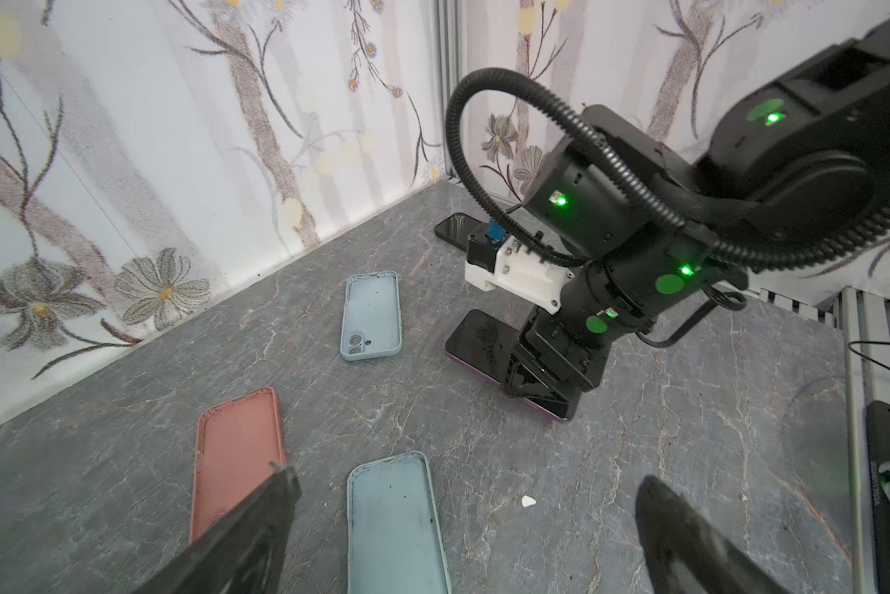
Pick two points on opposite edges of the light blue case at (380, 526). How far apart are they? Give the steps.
Actual span ≈ 7.8 cm
Edges: (348, 527), (439, 526)
Apparent span = √((439 − 348)² + (527 − 526)²) = 91 px
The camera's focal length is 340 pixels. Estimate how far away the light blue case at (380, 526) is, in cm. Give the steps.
Distance = focal length × actual span / apparent span = 340 × 7.8 / 91 = 29.1 cm
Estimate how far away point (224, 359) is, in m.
0.421
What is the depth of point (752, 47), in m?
0.443
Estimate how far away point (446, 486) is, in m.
0.317
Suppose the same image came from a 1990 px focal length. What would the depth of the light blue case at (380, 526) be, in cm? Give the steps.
Distance = focal length × actual span / apparent span = 1990 × 7.8 / 91 = 170.6 cm
